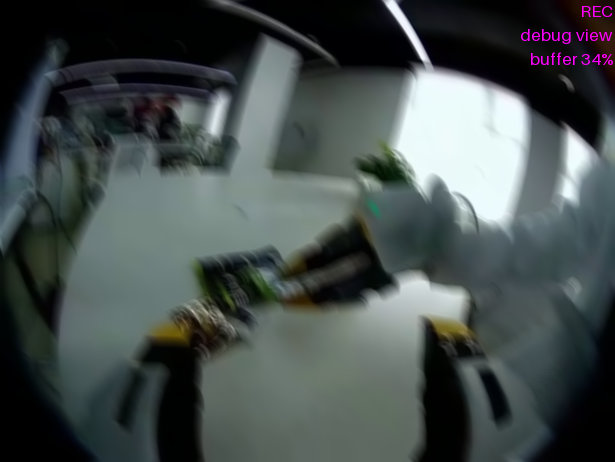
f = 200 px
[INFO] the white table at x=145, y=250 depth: 27.1cm
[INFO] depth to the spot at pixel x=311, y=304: 20.6cm
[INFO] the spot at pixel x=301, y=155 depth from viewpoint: 351.0cm
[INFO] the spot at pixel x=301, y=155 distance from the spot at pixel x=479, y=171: 291.4cm
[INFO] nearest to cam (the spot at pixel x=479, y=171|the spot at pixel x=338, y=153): The spot at pixel x=479, y=171
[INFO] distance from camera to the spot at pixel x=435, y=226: 11.7cm
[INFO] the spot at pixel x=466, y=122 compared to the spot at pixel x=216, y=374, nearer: The spot at pixel x=216, y=374
